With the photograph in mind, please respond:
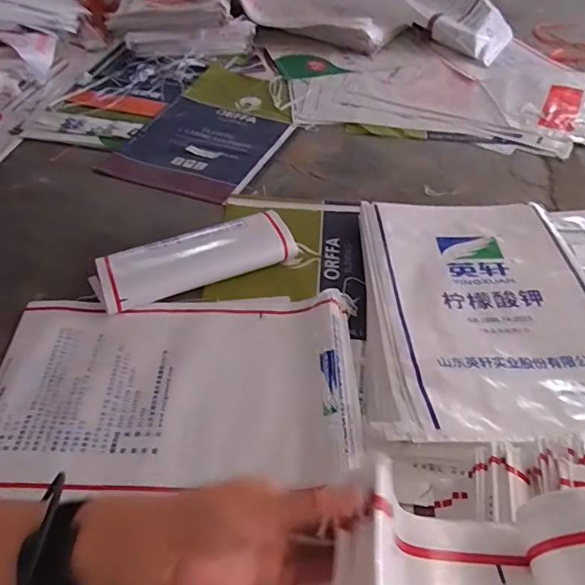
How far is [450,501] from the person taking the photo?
0.666 metres

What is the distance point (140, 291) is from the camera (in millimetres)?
1181

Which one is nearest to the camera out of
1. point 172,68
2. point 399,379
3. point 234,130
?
point 399,379

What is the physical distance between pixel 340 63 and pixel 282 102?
47.4 centimetres

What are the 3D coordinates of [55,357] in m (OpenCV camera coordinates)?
(-0.553, 0.153, 1.081)

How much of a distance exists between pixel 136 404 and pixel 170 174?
0.900 m

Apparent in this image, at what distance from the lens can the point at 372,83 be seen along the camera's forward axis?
2.078 m

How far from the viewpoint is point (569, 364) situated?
1052 millimetres

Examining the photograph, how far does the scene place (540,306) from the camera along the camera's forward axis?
46.26 inches

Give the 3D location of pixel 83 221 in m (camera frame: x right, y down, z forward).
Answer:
(-0.687, -0.227, 1.567)

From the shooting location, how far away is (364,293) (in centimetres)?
125.2

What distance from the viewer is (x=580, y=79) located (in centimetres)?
221.8

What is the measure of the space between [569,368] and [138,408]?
2.981ft

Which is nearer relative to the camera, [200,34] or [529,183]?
[529,183]

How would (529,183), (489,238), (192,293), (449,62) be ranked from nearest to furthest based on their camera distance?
(192,293)
(489,238)
(529,183)
(449,62)

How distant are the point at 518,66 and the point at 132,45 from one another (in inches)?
67.64

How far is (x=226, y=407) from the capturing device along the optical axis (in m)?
0.936

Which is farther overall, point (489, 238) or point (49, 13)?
point (49, 13)

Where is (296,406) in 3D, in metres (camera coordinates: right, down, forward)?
(0.007, 0.227, 0.940)

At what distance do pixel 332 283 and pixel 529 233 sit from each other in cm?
56.9

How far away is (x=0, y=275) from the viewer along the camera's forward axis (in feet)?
4.826

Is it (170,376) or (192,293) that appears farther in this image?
(192,293)

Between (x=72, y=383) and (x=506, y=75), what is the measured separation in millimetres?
2176
